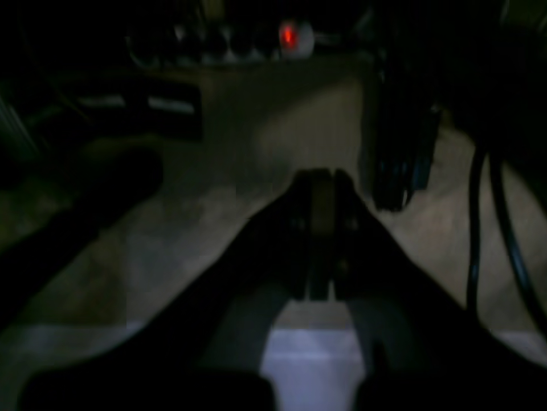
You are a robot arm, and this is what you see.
camera to point (296, 121) distance pls
Report lengths in mm. Reply in plain English.

Looks like 639 mm.

Which sits in front relative to the camera, point (497, 303) or point (370, 25)? Reply in plain English.

Point (370, 25) is the nearer one.

Give me the range from the camera to point (398, 217). Report lengths in mm. Reply in plain English.

Maybe 749 mm.

Judge whether point (227, 200) lies more than 1000 mm away from the camera.

no

